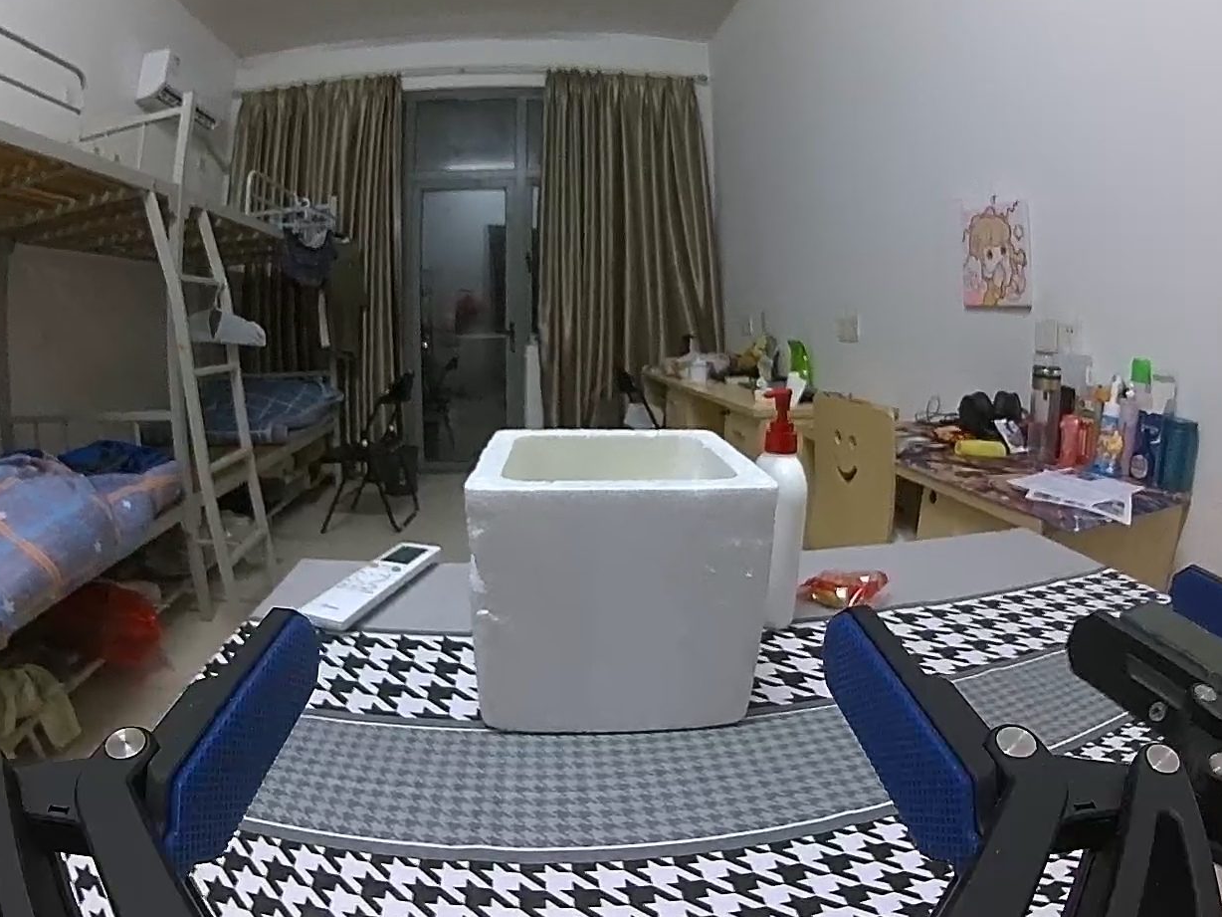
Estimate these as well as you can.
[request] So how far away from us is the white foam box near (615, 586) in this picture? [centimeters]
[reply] About 32.8 centimeters.
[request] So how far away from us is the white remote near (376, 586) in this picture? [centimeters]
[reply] About 51.6 centimeters.
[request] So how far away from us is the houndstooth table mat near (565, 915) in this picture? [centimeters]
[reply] About 20.6 centimeters.
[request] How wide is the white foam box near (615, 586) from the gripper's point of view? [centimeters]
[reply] About 16.8 centimeters.
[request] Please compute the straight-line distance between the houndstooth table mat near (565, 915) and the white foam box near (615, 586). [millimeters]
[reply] About 177 millimeters.
